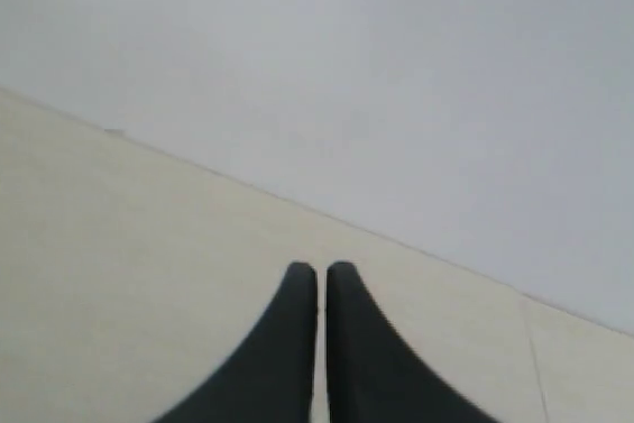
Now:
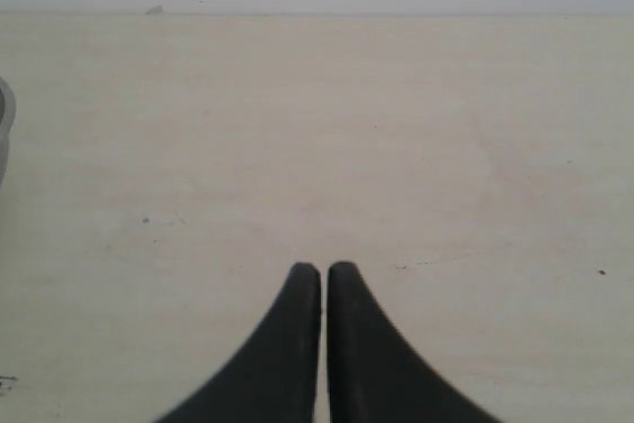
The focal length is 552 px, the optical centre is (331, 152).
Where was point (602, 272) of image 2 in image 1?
out of view
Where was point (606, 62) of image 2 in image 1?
[470, 343]
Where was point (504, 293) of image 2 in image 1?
out of view
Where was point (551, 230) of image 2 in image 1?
out of view
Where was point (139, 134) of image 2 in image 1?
[59, 325]
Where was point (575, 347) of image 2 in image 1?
out of view
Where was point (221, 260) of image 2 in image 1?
out of view
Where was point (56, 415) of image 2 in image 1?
out of view
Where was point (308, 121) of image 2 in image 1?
[214, 350]
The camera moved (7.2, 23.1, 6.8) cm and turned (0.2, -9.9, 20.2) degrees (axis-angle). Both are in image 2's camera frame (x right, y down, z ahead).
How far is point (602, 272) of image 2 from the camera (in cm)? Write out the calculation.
Same point in image 1: out of view, so can't triangulate
Depth ≈ 34.4 cm
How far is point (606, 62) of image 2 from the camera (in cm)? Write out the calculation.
Same point in image 1: (470, 343)
Lens distortion: small
Corrected for the turn = (470, 343) rotated by (-0.2, 9.9, -20.2) degrees = (639, 277)
Parallax in y = 277 − 62 = 215 px
Pixels from centre = 277 − 152 = 125 px
Depth = (focal length × move down − pixels from centre × move ahead) / parallax = (552 × 23.1 − 125 × 6.8) / 215 = (12751.2 − 850) / 215 = 11901.2 / 215 = 55.4 cm
